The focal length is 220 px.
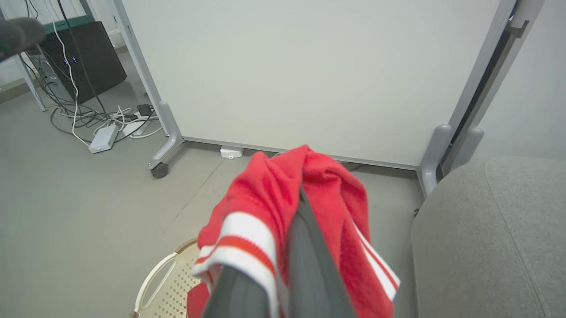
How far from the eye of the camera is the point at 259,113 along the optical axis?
0.748 m

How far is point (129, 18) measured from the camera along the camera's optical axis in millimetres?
655

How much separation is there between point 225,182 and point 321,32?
584 mm

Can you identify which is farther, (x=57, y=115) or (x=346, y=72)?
(x=57, y=115)

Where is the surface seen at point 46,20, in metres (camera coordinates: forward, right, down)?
(1.206, -1.435, -0.838)

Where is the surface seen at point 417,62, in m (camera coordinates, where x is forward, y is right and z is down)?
(0.515, 0.333, -0.232)

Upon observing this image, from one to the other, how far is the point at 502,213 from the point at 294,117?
554mm

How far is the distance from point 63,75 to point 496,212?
6.917 ft

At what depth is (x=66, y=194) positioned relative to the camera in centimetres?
82.4

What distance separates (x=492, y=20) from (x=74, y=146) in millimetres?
1696

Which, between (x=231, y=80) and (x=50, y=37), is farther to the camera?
(x=50, y=37)

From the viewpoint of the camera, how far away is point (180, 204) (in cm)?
74.8

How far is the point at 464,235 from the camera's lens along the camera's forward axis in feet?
0.955

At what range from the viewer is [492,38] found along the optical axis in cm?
43.9

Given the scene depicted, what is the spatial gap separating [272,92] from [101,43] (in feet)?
5.602

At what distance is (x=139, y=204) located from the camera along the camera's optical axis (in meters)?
0.760

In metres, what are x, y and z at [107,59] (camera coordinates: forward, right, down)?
(1.613, -1.338, -0.754)

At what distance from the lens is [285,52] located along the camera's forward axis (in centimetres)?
59.1

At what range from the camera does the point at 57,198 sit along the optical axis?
0.815 metres

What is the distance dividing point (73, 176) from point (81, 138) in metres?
0.343

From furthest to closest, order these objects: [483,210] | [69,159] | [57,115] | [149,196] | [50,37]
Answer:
[57,115]
[50,37]
[69,159]
[149,196]
[483,210]

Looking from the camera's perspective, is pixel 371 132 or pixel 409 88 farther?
pixel 371 132

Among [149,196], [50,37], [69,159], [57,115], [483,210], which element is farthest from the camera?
[57,115]
